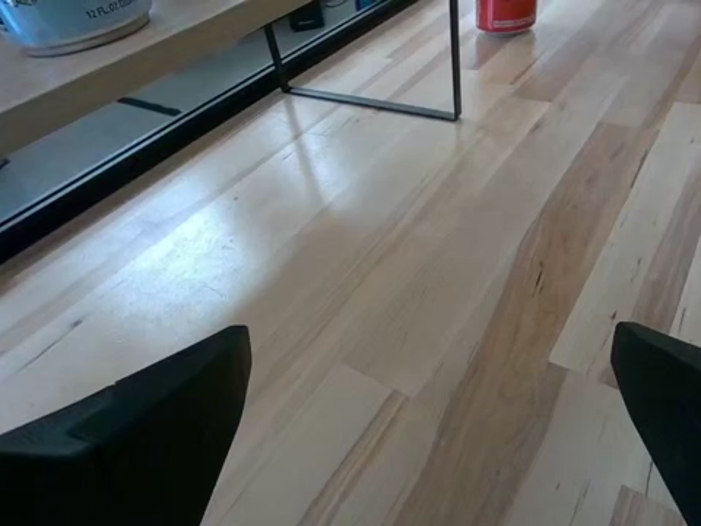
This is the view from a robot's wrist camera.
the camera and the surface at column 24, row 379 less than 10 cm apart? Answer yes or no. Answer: No.
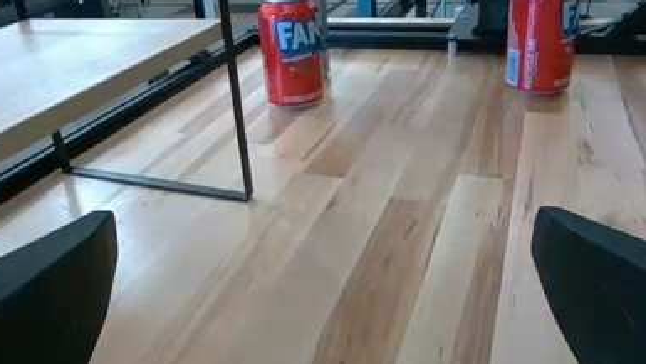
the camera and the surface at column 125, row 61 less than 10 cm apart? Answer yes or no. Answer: No.
